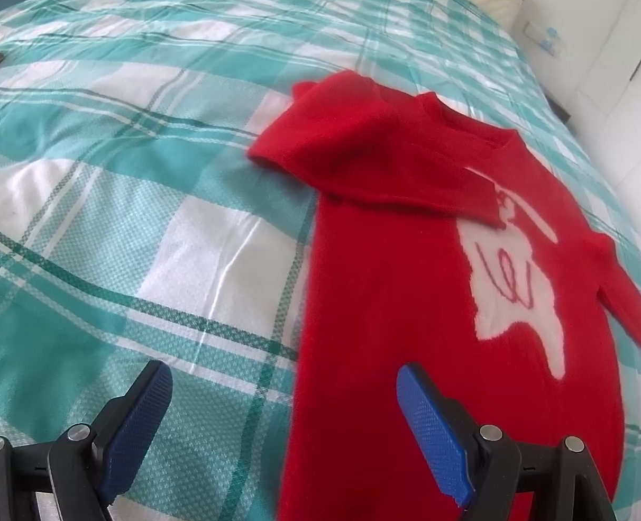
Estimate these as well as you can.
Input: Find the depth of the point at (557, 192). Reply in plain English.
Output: Roughly 353 mm from the viewpoint.
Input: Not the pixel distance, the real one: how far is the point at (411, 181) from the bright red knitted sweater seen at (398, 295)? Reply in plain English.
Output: About 113 mm.
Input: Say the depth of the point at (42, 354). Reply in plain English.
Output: Roughly 107 mm.
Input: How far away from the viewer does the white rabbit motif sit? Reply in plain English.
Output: It's about 231 mm away.
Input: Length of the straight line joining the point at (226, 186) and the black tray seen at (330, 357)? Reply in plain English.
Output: I don't see any black tray in this image.
